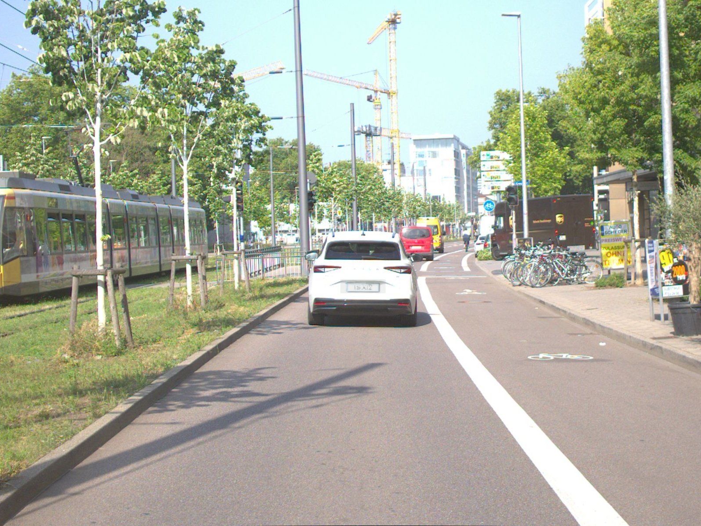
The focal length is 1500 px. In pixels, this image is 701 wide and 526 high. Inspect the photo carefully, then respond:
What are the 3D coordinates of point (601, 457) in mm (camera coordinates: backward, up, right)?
(-10349, -1334, 1733)

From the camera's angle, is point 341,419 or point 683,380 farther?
point 683,380

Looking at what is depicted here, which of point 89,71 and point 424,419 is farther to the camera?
point 89,71

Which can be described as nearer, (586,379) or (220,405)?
(220,405)

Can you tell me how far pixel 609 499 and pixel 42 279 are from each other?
1258 inches

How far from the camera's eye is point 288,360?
18392mm

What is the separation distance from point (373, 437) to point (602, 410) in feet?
8.59

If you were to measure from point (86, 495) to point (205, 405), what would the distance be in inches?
186

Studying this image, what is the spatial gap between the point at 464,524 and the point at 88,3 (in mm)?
12039

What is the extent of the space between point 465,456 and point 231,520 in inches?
106

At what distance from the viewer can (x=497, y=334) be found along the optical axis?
2380 centimetres

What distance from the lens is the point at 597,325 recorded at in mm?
25165

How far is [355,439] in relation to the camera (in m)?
11.2

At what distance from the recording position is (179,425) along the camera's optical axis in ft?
39.4

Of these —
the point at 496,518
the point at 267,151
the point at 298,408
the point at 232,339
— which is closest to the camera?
the point at 496,518

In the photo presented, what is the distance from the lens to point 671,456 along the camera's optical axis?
10.4 metres

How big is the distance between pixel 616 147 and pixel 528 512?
2851 cm

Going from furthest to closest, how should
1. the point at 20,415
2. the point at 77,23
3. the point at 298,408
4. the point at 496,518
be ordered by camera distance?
the point at 77,23 → the point at 298,408 → the point at 20,415 → the point at 496,518

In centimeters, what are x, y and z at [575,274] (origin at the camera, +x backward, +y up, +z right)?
(-4002, -31, 602)

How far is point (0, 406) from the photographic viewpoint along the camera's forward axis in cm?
1364

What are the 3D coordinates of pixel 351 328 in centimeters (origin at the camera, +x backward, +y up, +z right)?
(-2502, -108, 1)

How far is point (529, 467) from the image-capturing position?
9856mm

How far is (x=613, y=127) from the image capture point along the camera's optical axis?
1397 inches
